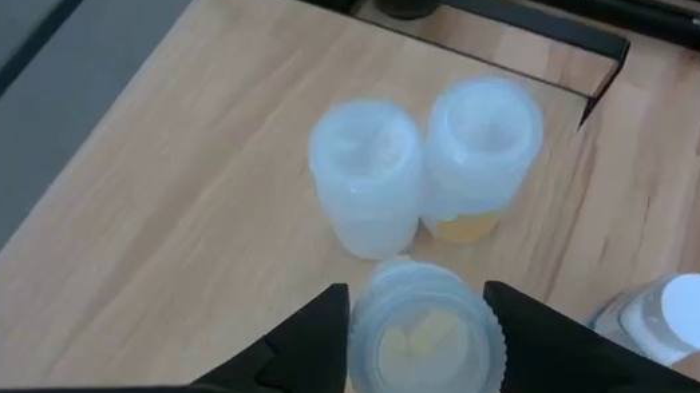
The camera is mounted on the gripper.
Find the left/right offset of the small bottle @ (673, 318) relative to the tips of the gripper. Roughly is fine. Write numbers in words.
fourteen centimetres to the right
Distance from the end of the fingers to the white bottle @ (364, 138), please. Roughly is fine. Write numbers in words.
five centimetres
How should the TCP move vertically in its camera image, up or down, to point straight at the small bottle @ (673, 318)?
down
